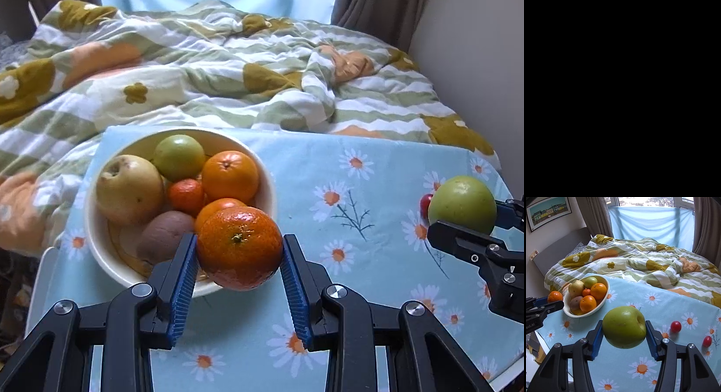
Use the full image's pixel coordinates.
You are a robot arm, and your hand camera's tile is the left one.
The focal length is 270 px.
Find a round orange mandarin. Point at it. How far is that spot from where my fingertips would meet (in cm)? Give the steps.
Where the fingertips would meet: at (239, 242), depth ≈ 13.1 cm
Round orange mandarin: at (240, 247), depth ≈ 9.7 cm
Forward = object depth - fingertip depth = 9.7 - 13.1 = -3.4 cm
Right of the fingertips ≈ 0.0 cm
Down from the fingertips ≈ -0.7 cm
Straight-line distance = √(forward² + right² + down²) = √((-3.4)² + 0.0² + (-0.7)²) = 3.5 cm
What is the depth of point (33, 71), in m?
0.588
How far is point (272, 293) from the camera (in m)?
0.240
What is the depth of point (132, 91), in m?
0.655
